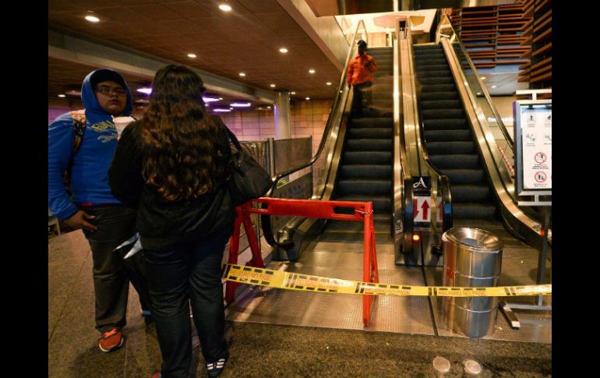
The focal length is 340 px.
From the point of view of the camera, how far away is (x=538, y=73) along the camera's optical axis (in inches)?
199

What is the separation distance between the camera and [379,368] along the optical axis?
2.13m

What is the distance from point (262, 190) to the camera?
6.62 feet

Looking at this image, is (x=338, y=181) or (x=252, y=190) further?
(x=338, y=181)

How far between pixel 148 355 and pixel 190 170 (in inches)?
57.9

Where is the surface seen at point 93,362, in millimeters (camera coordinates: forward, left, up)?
(2297, 1397, -1178)

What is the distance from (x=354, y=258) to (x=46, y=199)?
3116mm

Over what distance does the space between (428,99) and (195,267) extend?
7.39 m

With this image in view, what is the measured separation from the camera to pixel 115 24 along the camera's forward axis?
6031 millimetres

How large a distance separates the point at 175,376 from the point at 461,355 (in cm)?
180

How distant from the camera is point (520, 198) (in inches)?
105

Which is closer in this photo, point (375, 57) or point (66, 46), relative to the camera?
point (66, 46)

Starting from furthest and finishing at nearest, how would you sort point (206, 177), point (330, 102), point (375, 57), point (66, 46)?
point (330, 102) → point (375, 57) → point (66, 46) → point (206, 177)

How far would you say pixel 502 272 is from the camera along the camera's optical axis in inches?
135

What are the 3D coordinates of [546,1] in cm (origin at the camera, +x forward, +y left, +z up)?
(475, -346, 263)

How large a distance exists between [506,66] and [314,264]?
35.0 feet

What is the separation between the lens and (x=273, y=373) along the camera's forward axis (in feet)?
6.95

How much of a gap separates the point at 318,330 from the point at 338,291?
528mm

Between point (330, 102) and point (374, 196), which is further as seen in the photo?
point (330, 102)

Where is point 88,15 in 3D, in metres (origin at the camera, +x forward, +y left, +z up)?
(5.51, 3.44, 2.82)

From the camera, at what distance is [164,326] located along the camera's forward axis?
1912mm

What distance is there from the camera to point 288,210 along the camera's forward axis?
2.98 m

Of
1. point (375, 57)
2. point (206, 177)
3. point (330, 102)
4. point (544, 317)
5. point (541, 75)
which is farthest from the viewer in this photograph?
point (330, 102)
